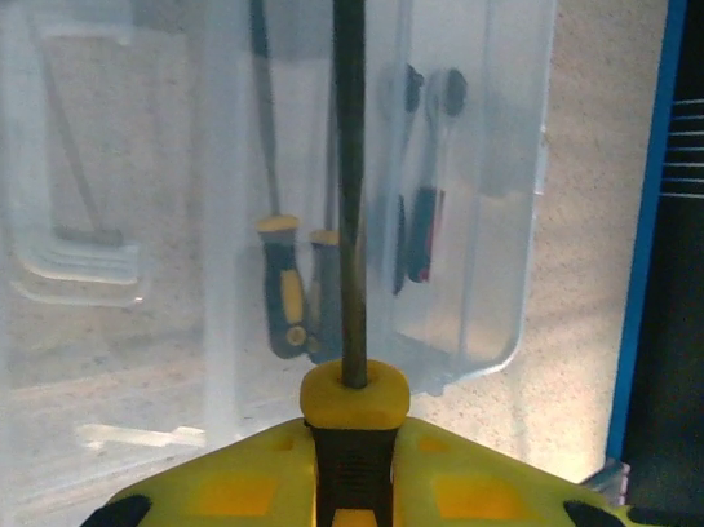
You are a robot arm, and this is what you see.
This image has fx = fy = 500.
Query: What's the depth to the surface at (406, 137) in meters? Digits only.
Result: 0.346
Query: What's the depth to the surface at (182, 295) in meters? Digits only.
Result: 0.270
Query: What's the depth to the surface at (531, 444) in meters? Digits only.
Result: 0.525
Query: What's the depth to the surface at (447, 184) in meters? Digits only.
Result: 0.379
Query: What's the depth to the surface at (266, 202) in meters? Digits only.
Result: 0.292
